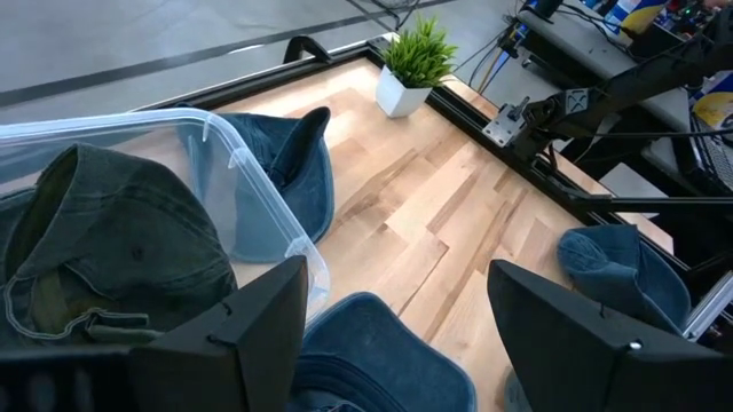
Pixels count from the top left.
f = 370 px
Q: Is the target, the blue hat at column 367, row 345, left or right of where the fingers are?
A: left
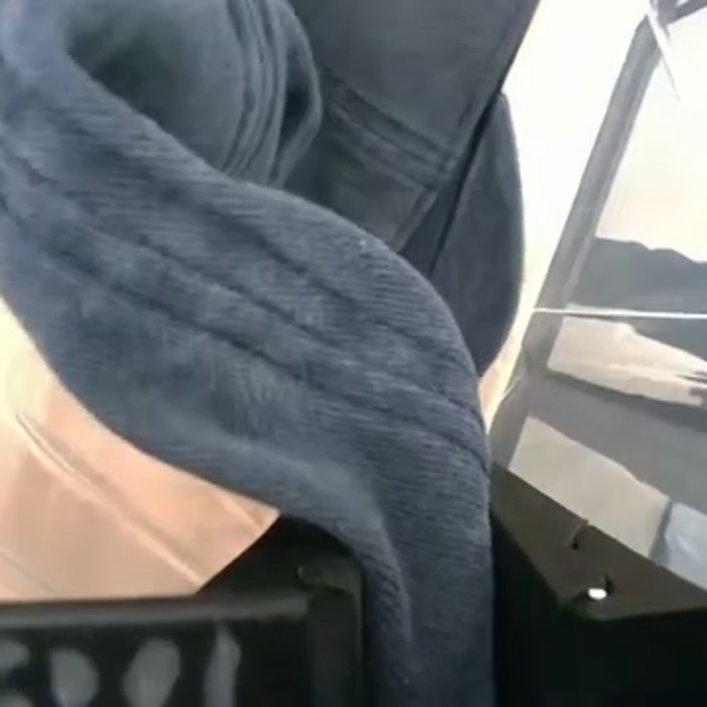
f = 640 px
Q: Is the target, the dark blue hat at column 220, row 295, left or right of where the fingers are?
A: left
